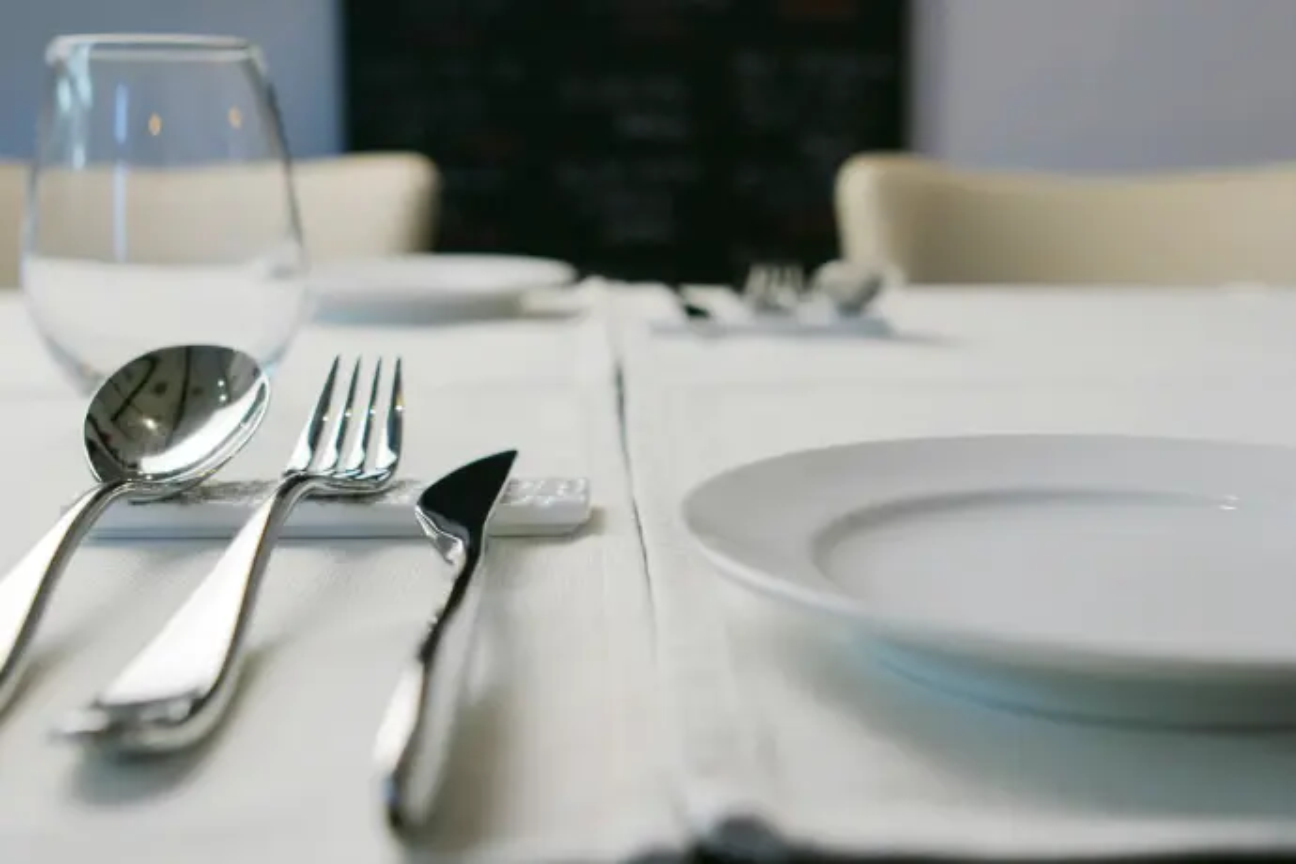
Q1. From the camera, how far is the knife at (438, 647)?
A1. Estimated at 46.1 cm.

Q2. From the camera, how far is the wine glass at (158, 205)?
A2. Estimated at 68.1 cm.

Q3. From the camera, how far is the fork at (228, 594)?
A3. Estimated at 50.0 cm.

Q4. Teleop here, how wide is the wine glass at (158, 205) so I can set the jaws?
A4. roughly 9.9 cm

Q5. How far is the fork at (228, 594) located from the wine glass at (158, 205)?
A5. Approximately 21.7 cm.

